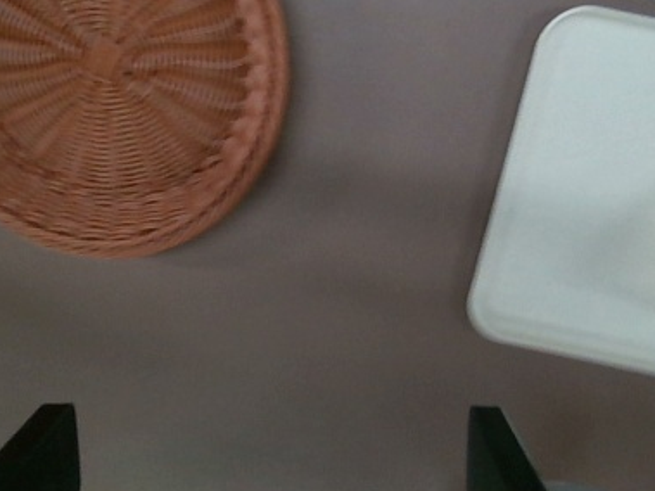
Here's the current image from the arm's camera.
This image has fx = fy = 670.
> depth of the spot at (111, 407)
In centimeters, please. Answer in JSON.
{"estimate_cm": 61.8}
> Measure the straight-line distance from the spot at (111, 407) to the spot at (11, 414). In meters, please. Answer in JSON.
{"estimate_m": 0.099}
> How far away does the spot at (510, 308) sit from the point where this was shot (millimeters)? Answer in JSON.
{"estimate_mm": 549}
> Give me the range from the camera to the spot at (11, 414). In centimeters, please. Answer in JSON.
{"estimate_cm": 63.2}
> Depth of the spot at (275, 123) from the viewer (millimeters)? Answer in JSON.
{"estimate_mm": 470}
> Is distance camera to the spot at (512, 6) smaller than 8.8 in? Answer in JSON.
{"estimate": false}
